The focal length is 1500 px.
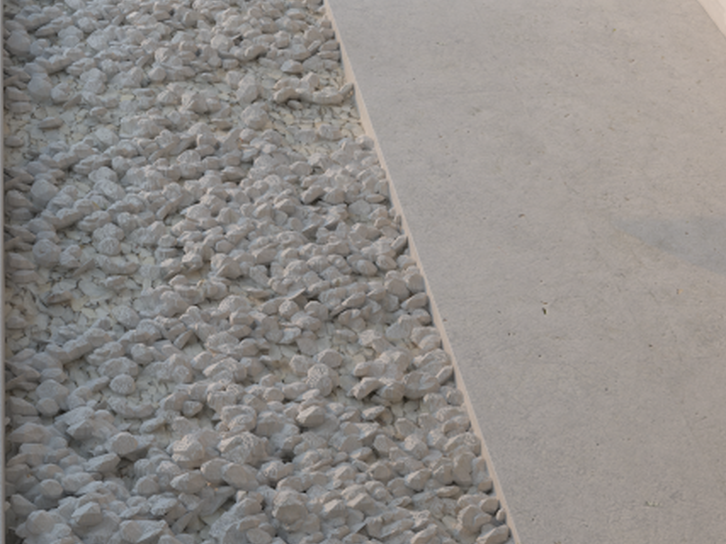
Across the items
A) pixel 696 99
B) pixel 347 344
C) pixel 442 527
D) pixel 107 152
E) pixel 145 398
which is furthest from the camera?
pixel 696 99

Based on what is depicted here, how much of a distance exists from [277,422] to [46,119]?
3.73 ft

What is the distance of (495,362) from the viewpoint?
9.41 ft

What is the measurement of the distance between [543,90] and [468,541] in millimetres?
1544

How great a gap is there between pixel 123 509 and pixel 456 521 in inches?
22.4

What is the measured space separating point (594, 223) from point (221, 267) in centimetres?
83

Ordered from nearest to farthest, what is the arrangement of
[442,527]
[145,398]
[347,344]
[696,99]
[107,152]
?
[442,527] < [145,398] < [347,344] < [107,152] < [696,99]

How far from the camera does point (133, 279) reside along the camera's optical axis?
306 cm

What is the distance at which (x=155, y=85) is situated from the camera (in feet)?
12.1

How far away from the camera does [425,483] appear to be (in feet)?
8.59

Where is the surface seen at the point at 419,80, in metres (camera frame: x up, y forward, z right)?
(0.47, 3.74, 0.14)

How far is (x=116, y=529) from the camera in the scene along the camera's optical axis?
2.43m

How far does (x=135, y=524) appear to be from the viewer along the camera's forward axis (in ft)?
7.98

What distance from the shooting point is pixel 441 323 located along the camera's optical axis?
296 centimetres

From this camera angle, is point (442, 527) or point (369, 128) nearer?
point (442, 527)

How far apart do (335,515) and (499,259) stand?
2.75 ft

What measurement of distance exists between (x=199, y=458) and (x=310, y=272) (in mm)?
589

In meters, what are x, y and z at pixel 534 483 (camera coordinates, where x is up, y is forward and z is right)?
(-0.37, 2.60, 0.30)

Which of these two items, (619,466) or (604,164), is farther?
(604,164)

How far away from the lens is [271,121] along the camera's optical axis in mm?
3615

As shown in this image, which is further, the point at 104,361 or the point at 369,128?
the point at 369,128

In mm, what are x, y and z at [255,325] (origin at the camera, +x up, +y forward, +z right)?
(-105, 2940, -207)

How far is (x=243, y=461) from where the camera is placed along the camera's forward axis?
2.60 meters
